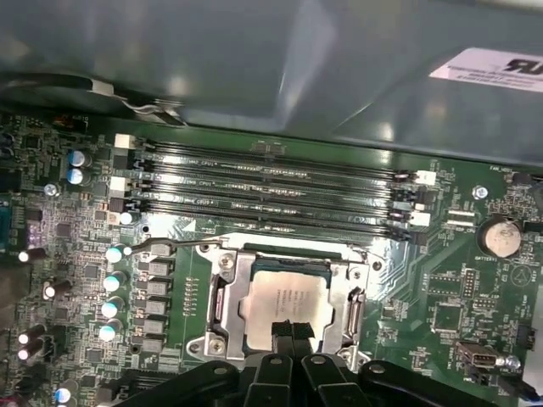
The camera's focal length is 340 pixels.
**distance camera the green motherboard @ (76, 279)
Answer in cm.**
18 cm

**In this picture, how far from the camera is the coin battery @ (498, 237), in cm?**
18 cm

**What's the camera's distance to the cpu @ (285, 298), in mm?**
177 mm

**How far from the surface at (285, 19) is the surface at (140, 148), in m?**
0.12 m

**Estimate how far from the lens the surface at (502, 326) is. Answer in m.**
0.19 m

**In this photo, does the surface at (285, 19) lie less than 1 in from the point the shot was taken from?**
no

